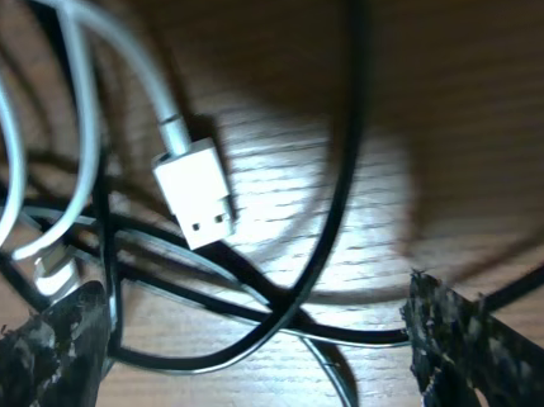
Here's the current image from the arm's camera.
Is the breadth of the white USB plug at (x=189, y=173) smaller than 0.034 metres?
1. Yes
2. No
1
